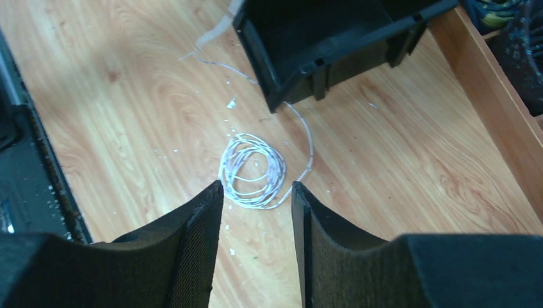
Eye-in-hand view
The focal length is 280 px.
distance from fingertips to the wooden tray seen at (513, 128): 0.247 meters.
